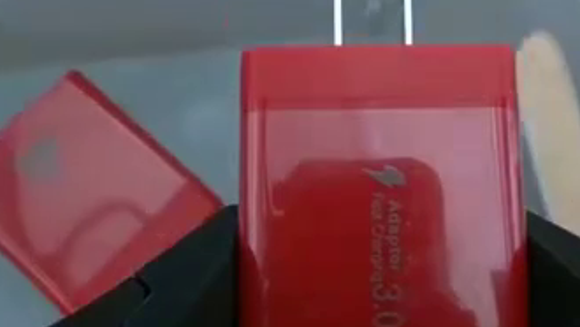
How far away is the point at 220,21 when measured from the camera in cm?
16.9

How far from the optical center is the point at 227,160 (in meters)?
0.176

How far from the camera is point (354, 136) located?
8.8 centimetres

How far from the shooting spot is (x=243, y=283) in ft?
0.285

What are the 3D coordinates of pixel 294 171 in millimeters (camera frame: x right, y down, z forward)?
(1, 1, 88)

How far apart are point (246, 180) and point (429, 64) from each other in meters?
0.034

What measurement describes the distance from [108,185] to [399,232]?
0.280 feet

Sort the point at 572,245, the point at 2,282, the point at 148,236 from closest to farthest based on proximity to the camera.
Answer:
the point at 572,245, the point at 148,236, the point at 2,282

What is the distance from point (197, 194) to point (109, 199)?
0.021 metres

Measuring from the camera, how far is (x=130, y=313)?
6.6 centimetres

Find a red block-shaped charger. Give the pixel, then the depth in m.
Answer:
(378,225), 0.085 m

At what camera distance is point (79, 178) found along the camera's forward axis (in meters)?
0.144

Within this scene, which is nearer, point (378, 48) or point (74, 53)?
point (378, 48)

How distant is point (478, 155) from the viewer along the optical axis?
87 mm

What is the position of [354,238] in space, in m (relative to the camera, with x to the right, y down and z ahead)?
(0.010, 0.011, 0.085)

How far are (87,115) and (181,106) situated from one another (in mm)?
37

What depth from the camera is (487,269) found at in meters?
0.083

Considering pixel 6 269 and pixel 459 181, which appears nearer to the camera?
pixel 459 181
